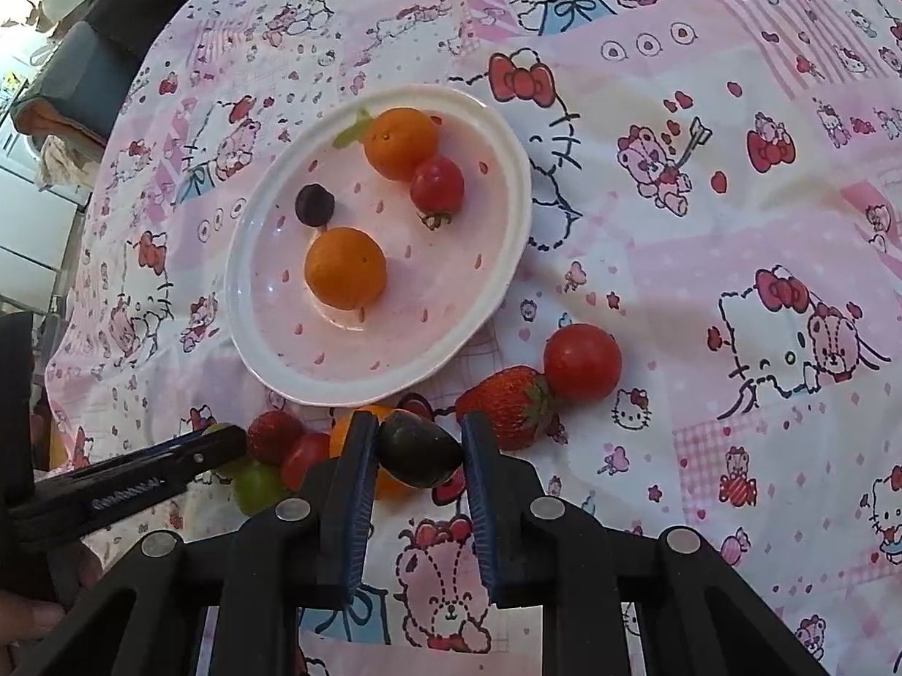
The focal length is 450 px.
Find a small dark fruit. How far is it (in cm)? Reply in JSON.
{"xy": [314, 205], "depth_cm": 27.6}
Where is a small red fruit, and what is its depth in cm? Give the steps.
Position in the image: (437, 184)
Edge pixels: (422, 165), (455, 215)
Span in the image = √((455 - 422)² + (215 - 165)²) = 60 px
Physical span ≈ 3.2 cm
Distance from the camera = focal length · physical span / span in the image = 450 · 3.2 / 60 = 24.0 cm
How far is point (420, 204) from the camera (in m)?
0.234
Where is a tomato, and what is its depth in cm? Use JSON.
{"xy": [583, 363], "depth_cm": 16.2}
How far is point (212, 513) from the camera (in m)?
0.244
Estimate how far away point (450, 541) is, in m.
0.172
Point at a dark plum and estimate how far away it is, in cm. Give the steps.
Position in the image: (421, 450)
Edge pixels: (378, 431), (454, 472)
Span in the image = √((454 - 378)² + (472 - 431)²) = 86 px
Physical span ≈ 2.3 cm
Distance from the camera = focal length · physical span / span in the image = 450 · 2.3 / 86 = 12.0 cm
